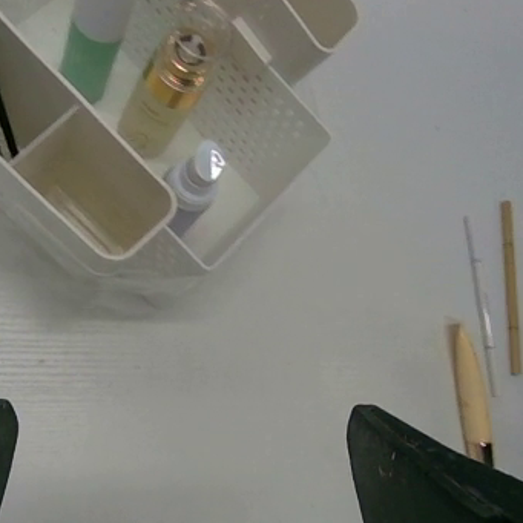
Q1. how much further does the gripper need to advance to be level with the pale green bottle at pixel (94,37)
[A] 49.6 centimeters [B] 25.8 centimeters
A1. [B]

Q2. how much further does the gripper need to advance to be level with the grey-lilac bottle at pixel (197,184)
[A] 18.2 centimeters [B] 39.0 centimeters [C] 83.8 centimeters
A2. [A]

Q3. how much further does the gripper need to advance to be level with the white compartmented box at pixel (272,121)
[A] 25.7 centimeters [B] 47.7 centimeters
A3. [A]

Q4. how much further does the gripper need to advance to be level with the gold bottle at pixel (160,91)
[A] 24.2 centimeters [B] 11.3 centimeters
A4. [A]

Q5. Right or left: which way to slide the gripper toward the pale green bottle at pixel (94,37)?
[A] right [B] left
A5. [B]

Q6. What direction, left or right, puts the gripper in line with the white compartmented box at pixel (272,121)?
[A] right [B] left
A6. [A]

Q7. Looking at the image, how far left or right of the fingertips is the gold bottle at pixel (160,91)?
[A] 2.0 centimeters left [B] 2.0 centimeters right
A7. [A]

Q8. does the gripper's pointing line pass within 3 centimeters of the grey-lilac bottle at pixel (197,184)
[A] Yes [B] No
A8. [B]

